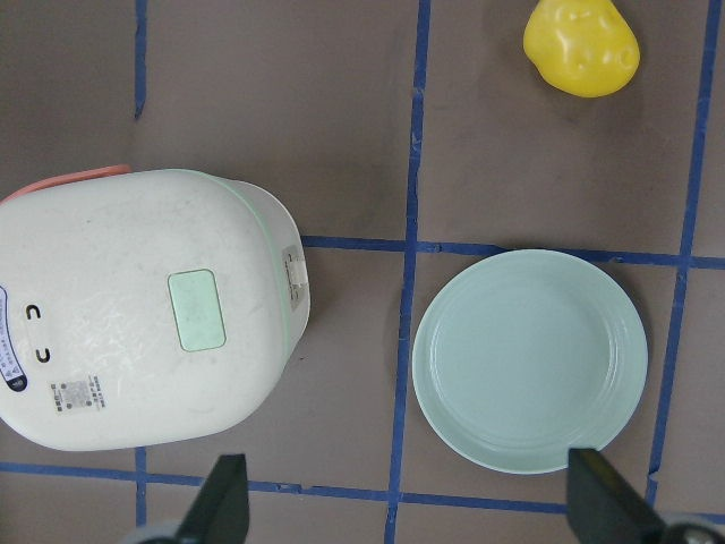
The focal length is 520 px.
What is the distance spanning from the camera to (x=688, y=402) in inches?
18.74

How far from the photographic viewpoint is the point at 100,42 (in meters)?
0.458

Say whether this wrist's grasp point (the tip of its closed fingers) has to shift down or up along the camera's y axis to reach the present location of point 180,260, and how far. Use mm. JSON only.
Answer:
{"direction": "up", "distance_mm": 65}

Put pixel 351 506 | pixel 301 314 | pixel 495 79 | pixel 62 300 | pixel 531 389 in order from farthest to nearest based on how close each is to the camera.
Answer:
pixel 351 506 → pixel 531 389 → pixel 495 79 → pixel 301 314 → pixel 62 300

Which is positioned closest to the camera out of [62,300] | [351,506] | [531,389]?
[62,300]

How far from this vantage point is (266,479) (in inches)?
19.94

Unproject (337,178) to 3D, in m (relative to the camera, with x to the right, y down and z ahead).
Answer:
(-0.029, -0.080, 0.464)

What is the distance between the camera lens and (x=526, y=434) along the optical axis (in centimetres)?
48.1

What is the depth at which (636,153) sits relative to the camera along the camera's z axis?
0.449 m

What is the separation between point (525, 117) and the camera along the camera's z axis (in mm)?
449

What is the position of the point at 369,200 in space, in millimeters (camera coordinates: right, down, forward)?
(0, -61, 465)

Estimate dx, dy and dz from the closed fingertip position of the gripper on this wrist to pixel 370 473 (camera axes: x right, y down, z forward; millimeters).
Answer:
(-9, 136, 341)

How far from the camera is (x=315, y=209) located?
1.537 feet

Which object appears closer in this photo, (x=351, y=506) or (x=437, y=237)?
(x=437, y=237)

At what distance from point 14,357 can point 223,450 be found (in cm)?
24.7

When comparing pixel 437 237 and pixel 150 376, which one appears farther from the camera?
pixel 437 237

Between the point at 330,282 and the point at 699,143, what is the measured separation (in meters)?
0.341

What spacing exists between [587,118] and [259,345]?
0.336m

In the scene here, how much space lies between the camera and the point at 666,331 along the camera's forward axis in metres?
0.468

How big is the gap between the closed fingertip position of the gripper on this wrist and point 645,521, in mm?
68

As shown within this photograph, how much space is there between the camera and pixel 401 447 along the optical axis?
495 mm

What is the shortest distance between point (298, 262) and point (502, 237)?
0.186m

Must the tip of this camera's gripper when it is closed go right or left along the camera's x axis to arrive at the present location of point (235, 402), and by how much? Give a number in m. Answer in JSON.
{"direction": "left", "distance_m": 0.089}

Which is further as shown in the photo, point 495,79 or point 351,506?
point 351,506

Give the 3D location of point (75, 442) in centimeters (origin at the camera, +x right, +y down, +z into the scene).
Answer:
(-17.6, 10.4, 31.3)

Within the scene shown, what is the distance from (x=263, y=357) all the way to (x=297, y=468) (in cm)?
24.3

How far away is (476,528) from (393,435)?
0.122 metres
